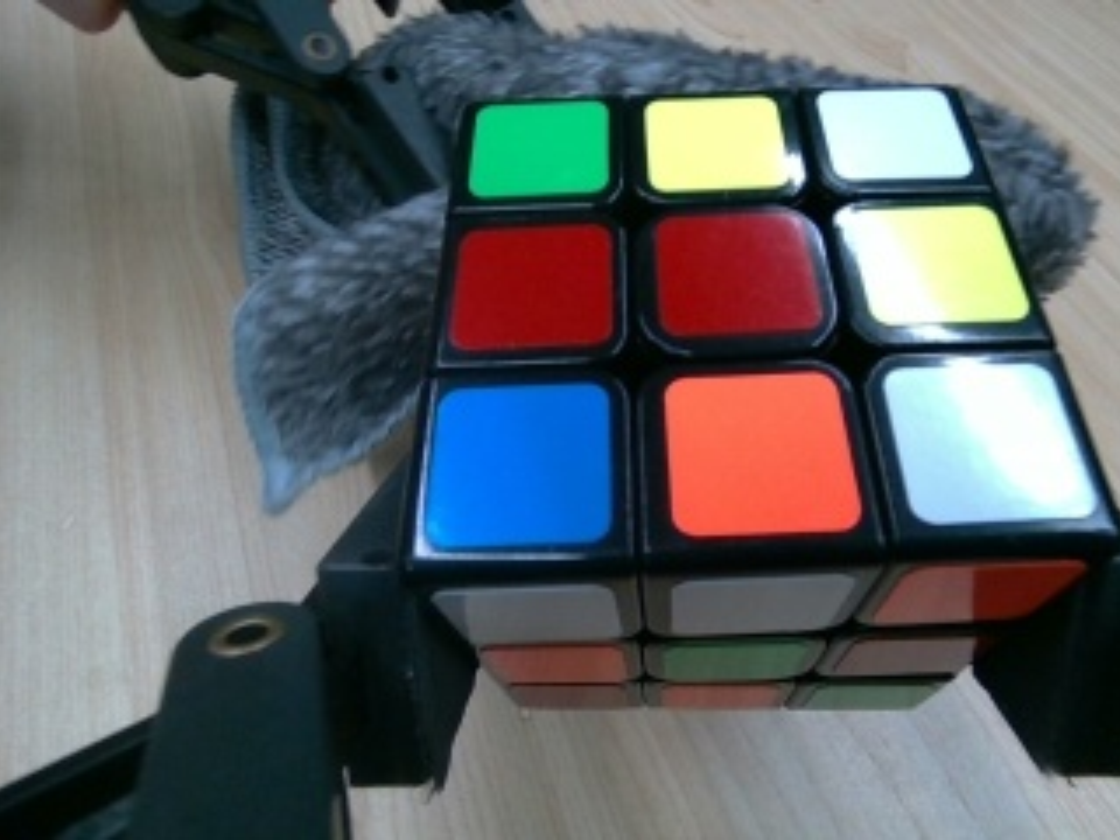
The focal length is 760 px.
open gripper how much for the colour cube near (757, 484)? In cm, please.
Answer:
5.9 centimetres
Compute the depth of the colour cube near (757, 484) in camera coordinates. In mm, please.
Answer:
65 millimetres
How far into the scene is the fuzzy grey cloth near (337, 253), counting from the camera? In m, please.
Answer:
0.133 metres
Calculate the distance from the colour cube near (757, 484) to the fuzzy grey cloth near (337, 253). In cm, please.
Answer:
9.9 centimetres
